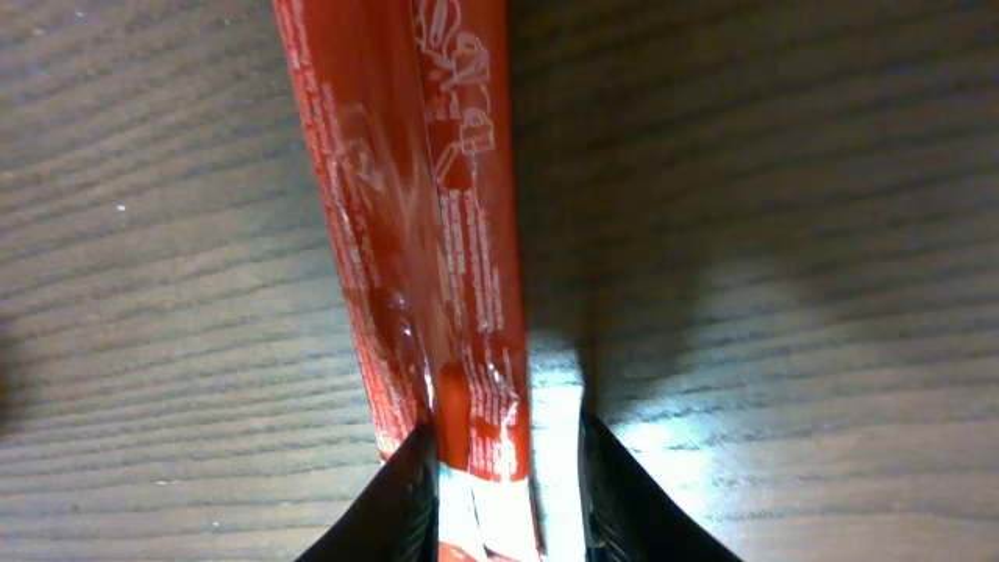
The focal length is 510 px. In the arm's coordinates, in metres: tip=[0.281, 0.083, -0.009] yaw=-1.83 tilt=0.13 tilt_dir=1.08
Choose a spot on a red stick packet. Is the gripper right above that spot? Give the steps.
Red stick packet: at (397, 63)
Where the gripper would land: (495, 454)
Offset right in the picture ≈ -0.014 m
Offset up in the picture ≈ 0.070 m
Picture right, in the arm's axes = (cos(yaw), sin(yaw)) = (cos(-1.83), sin(-1.83)) = (-0.256, -0.967)
Picture up, in the arm's axes = (-sin(yaw), cos(yaw)) = (0.967, -0.256)
Move = offset right × picture right + offset up × picture up = -0.014 × (-0.256, -0.967) + 0.070 × (0.967, -0.256) = (0.071, -0.004) m
New position = tip + move = (0.281, 0.083) + (0.071, -0.004) = (0.352, 0.079) m
Distance to move = √(0.071² + (-0.004)²) = 0.071 m
Lined up (within 0.02 m)? 0.071 ≥ 0.02, so no
